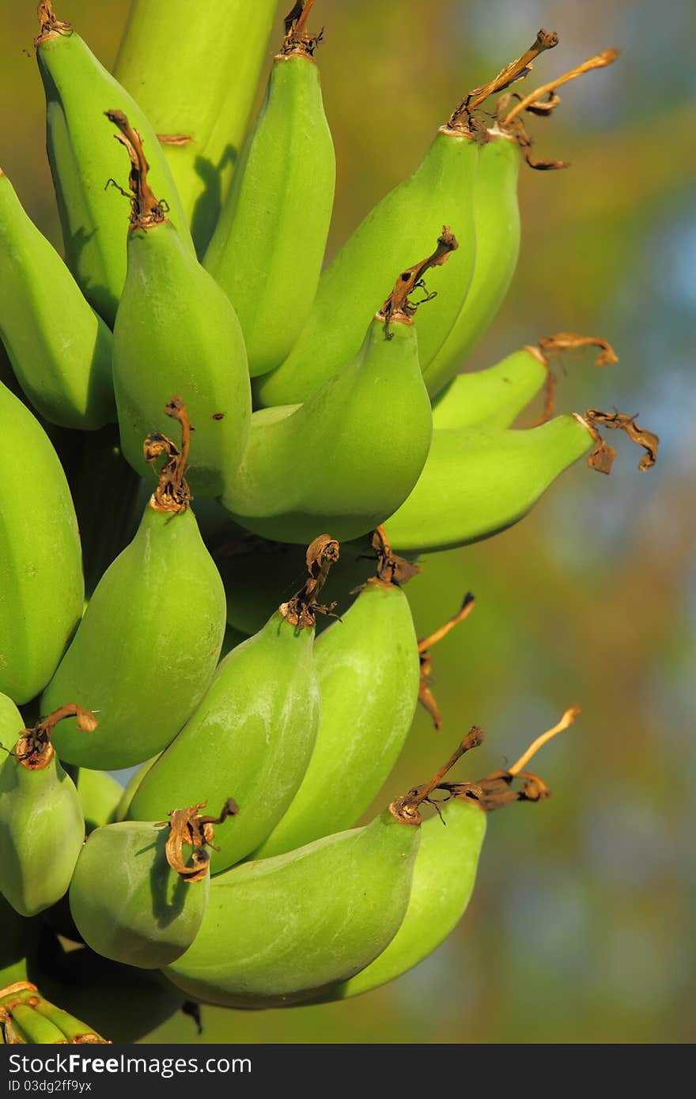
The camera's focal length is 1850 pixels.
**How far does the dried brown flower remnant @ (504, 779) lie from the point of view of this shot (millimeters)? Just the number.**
610

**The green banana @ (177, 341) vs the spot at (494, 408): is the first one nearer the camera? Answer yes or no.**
yes

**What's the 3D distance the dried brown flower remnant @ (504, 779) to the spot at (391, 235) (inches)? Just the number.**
7.2

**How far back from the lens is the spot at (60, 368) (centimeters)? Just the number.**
53.5

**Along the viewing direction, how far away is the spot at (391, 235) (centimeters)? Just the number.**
55.7

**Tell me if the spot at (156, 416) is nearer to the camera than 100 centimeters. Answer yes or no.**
yes

